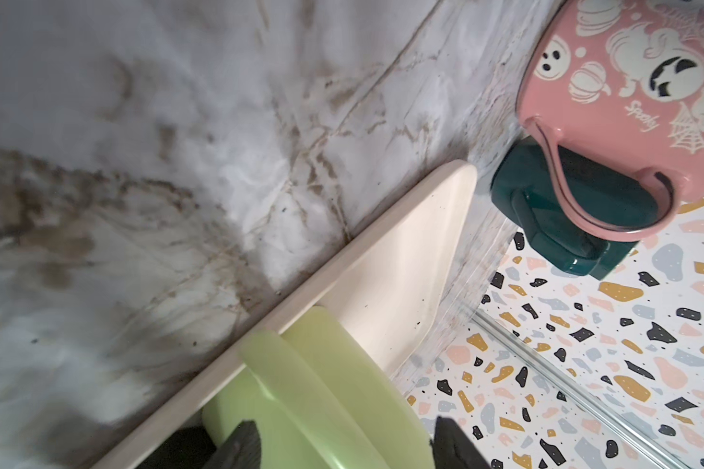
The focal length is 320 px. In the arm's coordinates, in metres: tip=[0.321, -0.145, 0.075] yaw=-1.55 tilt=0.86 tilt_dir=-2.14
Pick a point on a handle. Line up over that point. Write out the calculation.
Handle: at (283, 374)
Going straight down, the gripper lands at: (313, 402)
Error right in the picture ≈ -0.002 m
Error up in the picture ≈ 0.002 m
Picture right, in the arm's axes = (cos(yaw), sin(yaw)) = (cos(-1.55), sin(-1.55)) = (0.021, -1.000)
Picture up, in the arm's axes = (-sin(yaw), cos(yaw)) = (1.000, 0.021)
Move = error right × picture right + error up × picture up = -0.002 × (0.021, -1.000) + 0.002 × (1.000, 0.021) = (0.002, 0.002) m
New position = tip + move = (0.321, -0.145) + (0.002, 0.002) = (0.323, -0.143) m
Length of the move = √(0.002² + 0.002²) = 0.003 m
Already lined up (within 0.02 m)? 0.003 < 0.02, so yes
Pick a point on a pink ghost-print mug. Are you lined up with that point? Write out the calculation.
Pink ghost-print mug: at (667, 78)
Going straight down, the gripper lands at: (313, 402)
Error right in the picture ≈ 0.223 m
Error up in the picture ≈ 0.030 m
Picture right, in the arm's axes = (cos(yaw), sin(yaw)) = (cos(-1.55), sin(-1.55)) = (0.021, -1.000)
Picture up, in the arm's axes = (-sin(yaw), cos(yaw)) = (1.000, 0.021)
Move = error right × picture right + error up × picture up = 0.223 × (0.021, -1.000) + 0.030 × (1.000, 0.021) = (0.035, -0.222) m
New position = tip + move = (0.321, -0.145) + (0.035, -0.222) = (0.356, -0.367) m
Length of the move = √(0.035² + (-0.222)²) = 0.225 m
Lined up (within 0.02 m)? 0.225 ≥ 0.02, so no
